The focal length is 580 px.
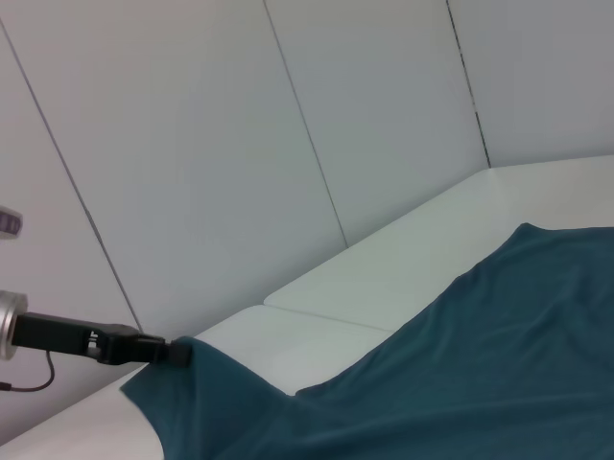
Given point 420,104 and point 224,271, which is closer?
point 224,271

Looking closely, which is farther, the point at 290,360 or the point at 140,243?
the point at 140,243

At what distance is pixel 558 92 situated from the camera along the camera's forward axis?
102.5cm

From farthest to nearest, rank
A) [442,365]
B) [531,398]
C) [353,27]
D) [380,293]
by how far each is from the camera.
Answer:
[353,27] → [380,293] → [442,365] → [531,398]

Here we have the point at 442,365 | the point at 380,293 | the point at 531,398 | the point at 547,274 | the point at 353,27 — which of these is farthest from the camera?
the point at 353,27

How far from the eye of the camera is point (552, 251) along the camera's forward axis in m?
0.70

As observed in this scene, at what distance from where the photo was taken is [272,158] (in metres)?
0.96

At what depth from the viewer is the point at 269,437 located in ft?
1.66

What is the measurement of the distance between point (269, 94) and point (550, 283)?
53.7 cm

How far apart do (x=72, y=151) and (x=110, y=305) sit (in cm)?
22.2

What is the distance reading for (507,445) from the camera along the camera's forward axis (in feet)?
1.37

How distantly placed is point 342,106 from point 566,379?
67.3 cm

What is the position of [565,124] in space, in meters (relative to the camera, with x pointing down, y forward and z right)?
(-0.193, 1.040, 0.448)

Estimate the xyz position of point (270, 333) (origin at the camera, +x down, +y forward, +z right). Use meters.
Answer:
(0.135, 0.780, -0.057)

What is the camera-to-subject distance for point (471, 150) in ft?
3.90

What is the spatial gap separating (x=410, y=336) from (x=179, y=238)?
417 mm

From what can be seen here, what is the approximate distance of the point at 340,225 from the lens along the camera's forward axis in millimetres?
1046

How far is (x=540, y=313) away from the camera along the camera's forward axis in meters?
0.58

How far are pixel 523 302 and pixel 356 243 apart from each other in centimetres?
44.2

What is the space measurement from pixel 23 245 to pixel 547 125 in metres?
0.89

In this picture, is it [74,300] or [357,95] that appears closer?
[74,300]

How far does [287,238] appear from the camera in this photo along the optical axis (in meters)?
0.99

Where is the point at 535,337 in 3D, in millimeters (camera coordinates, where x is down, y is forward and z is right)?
(97, 539, 205)
